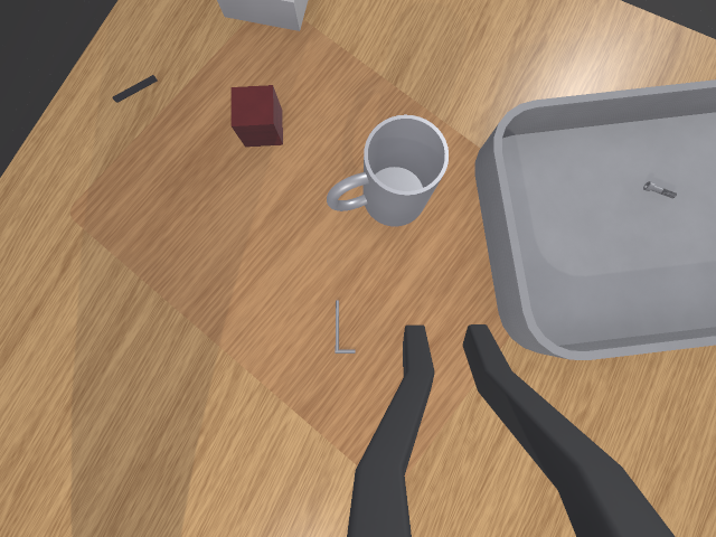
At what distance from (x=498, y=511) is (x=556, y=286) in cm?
21.7

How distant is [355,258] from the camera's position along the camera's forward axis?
1.154ft

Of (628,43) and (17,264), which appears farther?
(628,43)

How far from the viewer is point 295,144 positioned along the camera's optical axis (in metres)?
0.37

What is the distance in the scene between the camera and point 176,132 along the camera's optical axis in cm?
37.2

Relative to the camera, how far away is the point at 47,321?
345 millimetres

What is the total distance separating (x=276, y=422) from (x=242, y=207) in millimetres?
216

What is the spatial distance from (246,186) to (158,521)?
329 mm

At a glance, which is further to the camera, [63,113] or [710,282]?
[63,113]

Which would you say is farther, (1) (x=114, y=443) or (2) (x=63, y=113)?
(2) (x=63, y=113)

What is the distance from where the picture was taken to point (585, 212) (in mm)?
354

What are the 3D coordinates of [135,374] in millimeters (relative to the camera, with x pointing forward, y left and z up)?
(338, 216, -103)

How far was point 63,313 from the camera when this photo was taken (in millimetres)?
346

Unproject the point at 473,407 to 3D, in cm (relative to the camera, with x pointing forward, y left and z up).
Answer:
(33.2, -11.0, -13.3)

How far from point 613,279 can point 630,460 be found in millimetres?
170

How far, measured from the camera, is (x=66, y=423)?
13.08 inches

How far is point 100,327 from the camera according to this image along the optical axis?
0.34 meters

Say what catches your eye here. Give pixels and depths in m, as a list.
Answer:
- mug [399,167]: 0.360 m
- hex key [337,332]: 0.339 m
- bolt [658,189]: 0.349 m
- bin [603,220]: 0.352 m
- block [256,115]: 0.330 m
